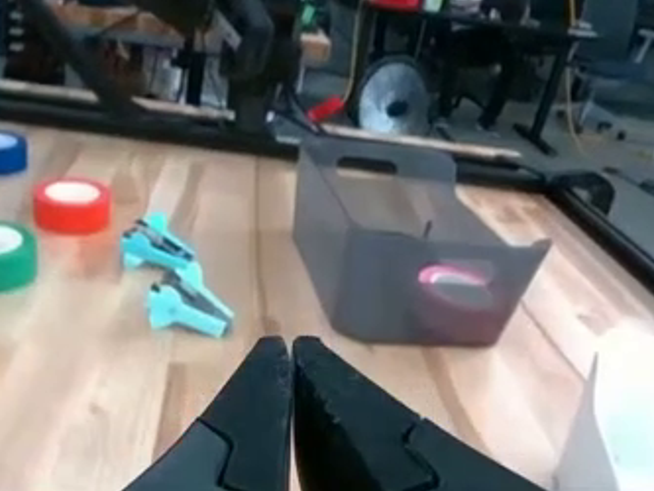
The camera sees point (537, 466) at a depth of 14 inches.
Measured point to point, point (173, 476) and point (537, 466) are 13 inches apart.
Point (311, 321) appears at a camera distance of 17 inches.
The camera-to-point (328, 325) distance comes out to 17 inches.
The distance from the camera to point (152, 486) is 2 inches.
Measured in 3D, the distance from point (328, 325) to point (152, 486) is 15 inches.
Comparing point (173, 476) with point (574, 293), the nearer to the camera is point (173, 476).
